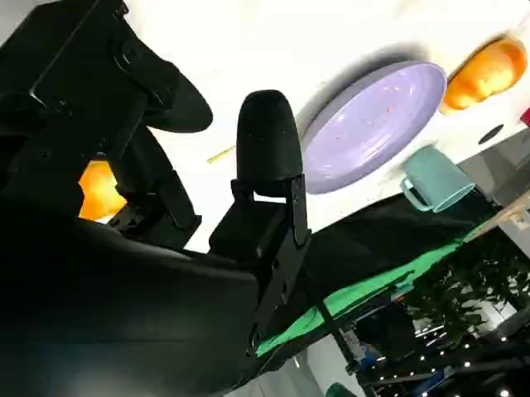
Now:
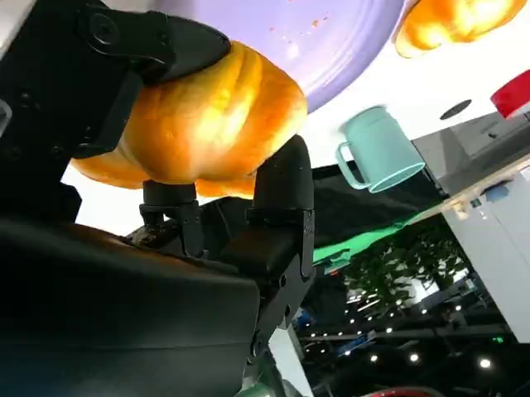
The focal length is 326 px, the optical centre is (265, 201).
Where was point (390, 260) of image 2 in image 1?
[453, 284]
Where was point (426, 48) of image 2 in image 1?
[461, 108]
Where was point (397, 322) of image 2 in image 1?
[475, 353]
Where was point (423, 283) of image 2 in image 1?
[495, 305]
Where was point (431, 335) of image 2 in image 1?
[519, 365]
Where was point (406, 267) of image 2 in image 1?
[471, 289]
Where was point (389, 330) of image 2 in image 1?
[467, 364]
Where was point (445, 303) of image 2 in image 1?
[527, 328]
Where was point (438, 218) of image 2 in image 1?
[496, 233]
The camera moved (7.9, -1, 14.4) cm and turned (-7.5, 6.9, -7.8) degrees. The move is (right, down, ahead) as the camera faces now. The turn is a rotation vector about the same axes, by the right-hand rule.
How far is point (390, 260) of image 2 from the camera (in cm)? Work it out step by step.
In image 1: (453, 284)
Lens distortion: small
Corrected for the turn = (453, 284) rotated by (7.5, -6.9, 7.8) degrees = (391, 257)
Disparity in y = 257 − 260 = -3 px, too small to triangulate
Depth by eye ≈ 423.0 cm
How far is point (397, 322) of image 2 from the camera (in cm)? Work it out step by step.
In image 1: (475, 353)
Lens distortion: small
Corrected for the turn = (475, 353) rotated by (7.5, -6.9, 7.8) degrees = (397, 318)
Disparity in y = 318 − 322 = -4 px, too small to triangulate
Depth by eye ≈ 472.2 cm
